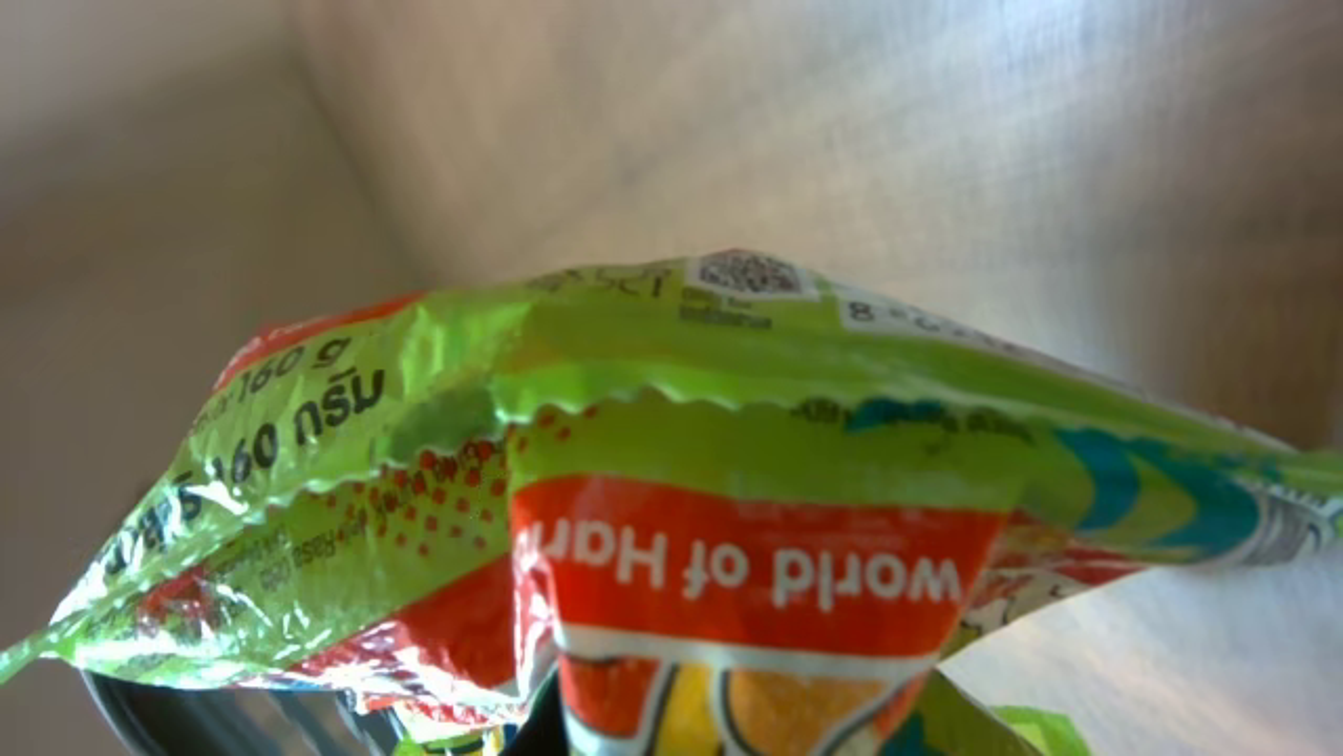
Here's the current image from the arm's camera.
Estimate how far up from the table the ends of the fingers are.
0.084 m
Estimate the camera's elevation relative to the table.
0.101 m
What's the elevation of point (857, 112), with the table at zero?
0.000 m
